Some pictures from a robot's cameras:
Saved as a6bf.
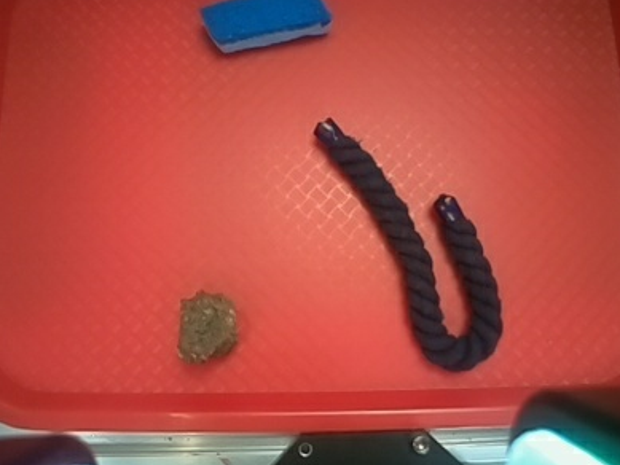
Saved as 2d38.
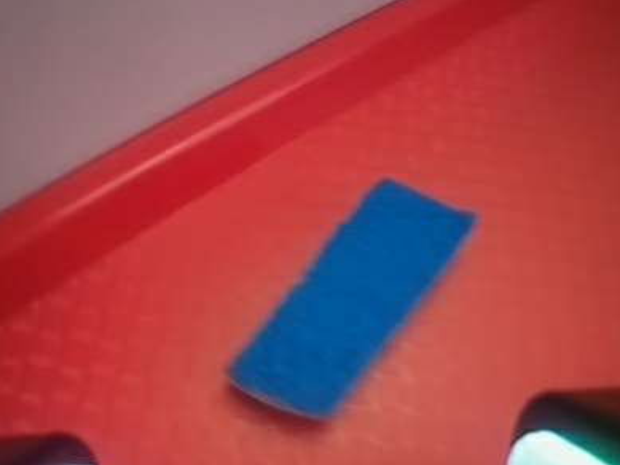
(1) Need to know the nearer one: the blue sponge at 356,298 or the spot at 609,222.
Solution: blue sponge at 356,298
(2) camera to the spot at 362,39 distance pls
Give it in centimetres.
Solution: 18.3
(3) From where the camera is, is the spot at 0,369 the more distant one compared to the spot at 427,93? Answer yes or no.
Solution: No.
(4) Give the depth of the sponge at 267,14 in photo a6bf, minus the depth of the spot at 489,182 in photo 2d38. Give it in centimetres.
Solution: 13.9
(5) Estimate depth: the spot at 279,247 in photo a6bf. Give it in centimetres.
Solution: 30.1
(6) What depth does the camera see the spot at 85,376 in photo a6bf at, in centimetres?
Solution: 28.9
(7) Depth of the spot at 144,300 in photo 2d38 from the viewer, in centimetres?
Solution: 14.7
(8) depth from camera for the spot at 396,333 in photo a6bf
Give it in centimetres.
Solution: 29.4
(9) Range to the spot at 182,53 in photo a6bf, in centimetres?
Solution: 31.9
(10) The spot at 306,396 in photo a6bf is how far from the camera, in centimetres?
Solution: 28.4
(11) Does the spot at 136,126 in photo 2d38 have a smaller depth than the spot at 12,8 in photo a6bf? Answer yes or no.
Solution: Yes.
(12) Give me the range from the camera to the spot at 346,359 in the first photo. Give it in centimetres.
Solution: 29.1
